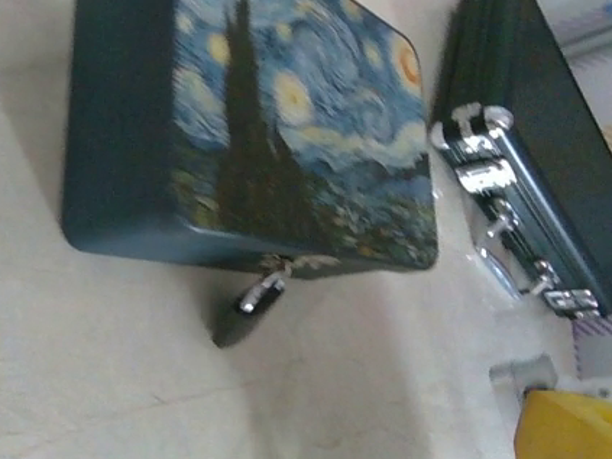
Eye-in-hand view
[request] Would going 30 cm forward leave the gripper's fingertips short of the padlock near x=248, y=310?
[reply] No.
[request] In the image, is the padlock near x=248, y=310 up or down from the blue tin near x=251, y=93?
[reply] Down.
